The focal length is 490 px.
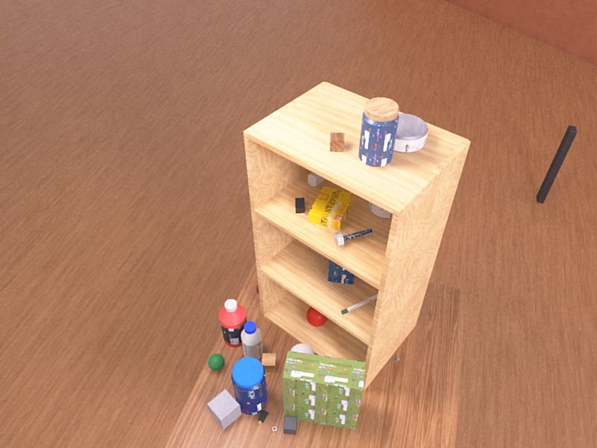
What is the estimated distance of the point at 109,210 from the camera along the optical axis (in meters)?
2.655

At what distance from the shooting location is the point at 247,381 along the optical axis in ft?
3.520

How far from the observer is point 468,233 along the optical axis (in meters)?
2.529

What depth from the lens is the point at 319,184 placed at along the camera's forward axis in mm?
1138

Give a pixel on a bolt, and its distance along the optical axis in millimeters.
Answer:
[341, 237], 981 millimeters

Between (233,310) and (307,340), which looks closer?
(233,310)

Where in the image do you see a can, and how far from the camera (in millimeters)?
[410, 134], 872 millimeters

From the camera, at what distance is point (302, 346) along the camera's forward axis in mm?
1228

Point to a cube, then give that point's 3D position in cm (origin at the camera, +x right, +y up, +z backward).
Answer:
(290,425), at (-1.8, -46.5, -112.3)

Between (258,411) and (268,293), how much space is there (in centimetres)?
30.5

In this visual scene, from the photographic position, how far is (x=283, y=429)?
1121mm

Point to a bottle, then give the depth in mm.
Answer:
[251,340], 1210 mm

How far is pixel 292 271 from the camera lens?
1213mm

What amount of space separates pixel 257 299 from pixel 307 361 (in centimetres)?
39.7

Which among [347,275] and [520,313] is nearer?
[347,275]

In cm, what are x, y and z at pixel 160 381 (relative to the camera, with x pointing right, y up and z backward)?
(-55.6, -63.1, -194.9)

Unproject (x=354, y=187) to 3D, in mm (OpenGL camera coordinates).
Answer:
(95, 63, -822)

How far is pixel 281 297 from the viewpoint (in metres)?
1.400

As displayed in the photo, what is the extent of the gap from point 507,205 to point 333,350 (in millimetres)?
1807

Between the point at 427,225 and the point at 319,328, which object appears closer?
the point at 427,225

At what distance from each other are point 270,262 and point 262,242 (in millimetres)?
86
